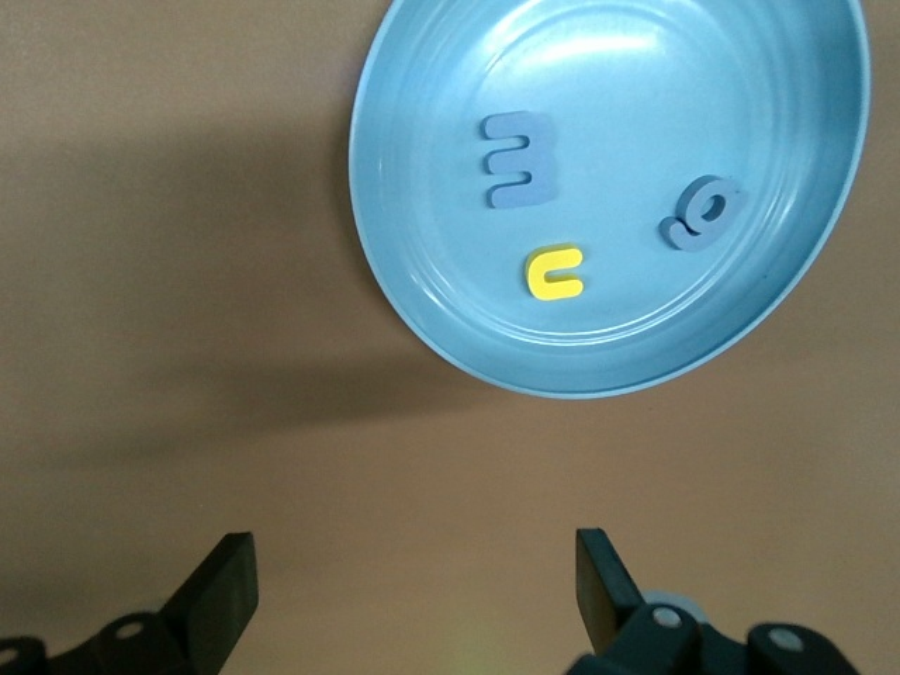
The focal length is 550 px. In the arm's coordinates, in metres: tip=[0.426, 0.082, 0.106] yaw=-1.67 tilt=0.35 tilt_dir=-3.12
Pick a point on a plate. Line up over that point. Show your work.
Plate: at (634, 85)
Spot straight below the gripper: (417, 363)
Error right in the image ≈ 0.088 m
Error up in the image ≈ 0.121 m
Image right, in the arm's axes = (cos(yaw), sin(yaw)) = (cos(-1.67), sin(-1.67)) = (-0.099, -0.995)
Image up, in the arm's axes = (-sin(yaw), cos(yaw)) = (0.995, -0.099)
Move = error right × image right + error up × image up = 0.088 × (-0.099, -0.995) + 0.121 × (0.995, -0.099) = (0.112, -0.100) m
New position = tip + move = (0.426, 0.082) + (0.112, -0.100) = (0.538, -0.018) m
Length of the move = √(0.112² + (-0.100)²) = 0.150 m
Already lined up (within 0.02 m)? 0.150 ≥ 0.02, so no
